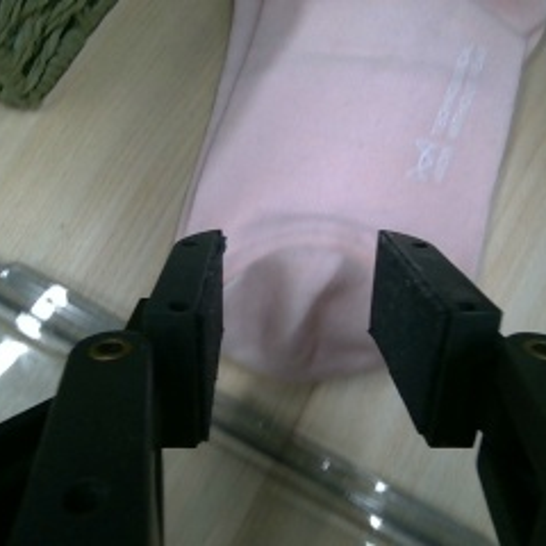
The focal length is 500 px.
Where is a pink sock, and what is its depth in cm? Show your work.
Location: (358, 128)
Edge pixels: (210, 135), (488, 205)
Apparent size = √((488 - 210)² + (205 - 135)²) = 287 px
Physical size ≈ 8.5 cm
Depth = focal length × physical size / apparent size = 500 × 8.5 / 287 = 14.8 cm
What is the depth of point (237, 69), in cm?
15.5
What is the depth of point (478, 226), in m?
0.145
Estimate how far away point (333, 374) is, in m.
0.134
